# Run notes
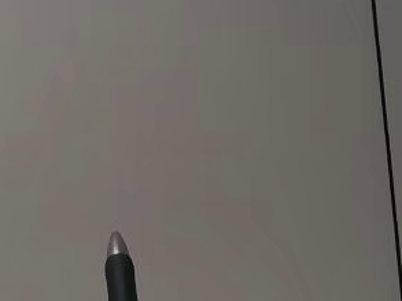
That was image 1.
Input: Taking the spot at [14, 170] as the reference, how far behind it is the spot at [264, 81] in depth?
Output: 8.8cm.
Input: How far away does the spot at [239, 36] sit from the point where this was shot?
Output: 42.9cm.
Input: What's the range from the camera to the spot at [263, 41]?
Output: 43.9cm.
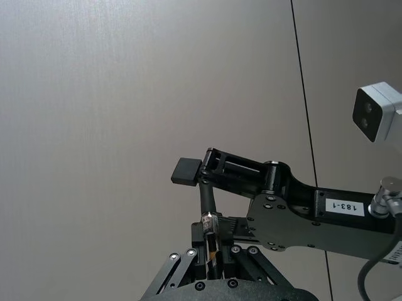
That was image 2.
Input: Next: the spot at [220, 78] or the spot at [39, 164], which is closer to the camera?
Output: The spot at [39, 164].
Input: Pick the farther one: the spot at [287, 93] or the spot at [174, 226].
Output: The spot at [287, 93].
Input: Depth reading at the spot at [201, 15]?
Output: 44.0cm.
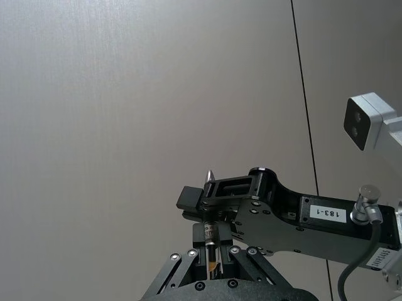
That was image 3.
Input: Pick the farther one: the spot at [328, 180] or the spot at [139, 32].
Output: The spot at [328, 180].
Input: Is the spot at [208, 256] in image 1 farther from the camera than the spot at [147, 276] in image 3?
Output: Yes.
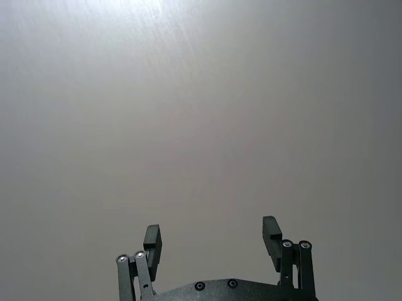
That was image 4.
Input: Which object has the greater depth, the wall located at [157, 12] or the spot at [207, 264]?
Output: The wall located at [157, 12].
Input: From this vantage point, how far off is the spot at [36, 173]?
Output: 39.3cm.
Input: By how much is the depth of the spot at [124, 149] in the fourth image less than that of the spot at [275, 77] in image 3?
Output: 8.2cm.
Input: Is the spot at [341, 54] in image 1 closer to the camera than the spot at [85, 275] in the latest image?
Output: No.
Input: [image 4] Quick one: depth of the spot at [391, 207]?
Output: 39.1cm.
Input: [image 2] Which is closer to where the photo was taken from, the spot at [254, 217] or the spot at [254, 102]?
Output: The spot at [254, 217].
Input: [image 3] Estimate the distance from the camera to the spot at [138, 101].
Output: 38.7cm.
